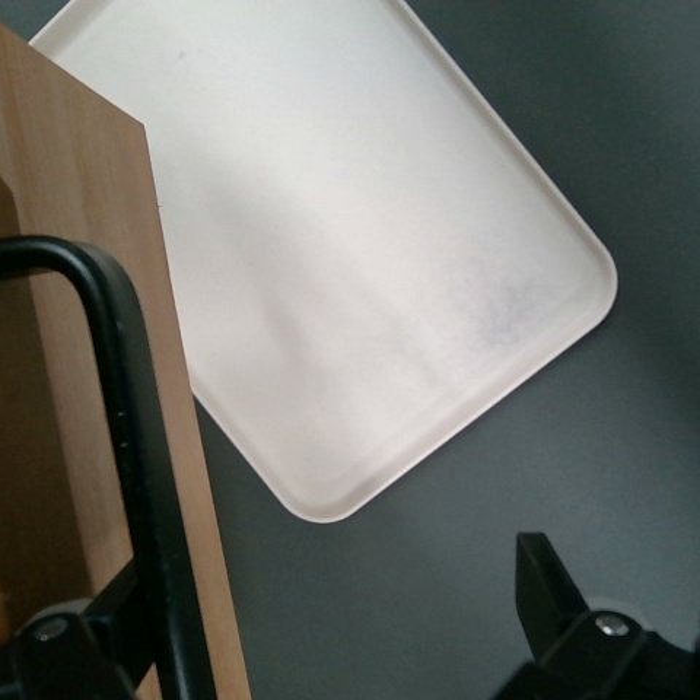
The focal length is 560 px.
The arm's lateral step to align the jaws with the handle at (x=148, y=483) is 3.7 centimetres left.
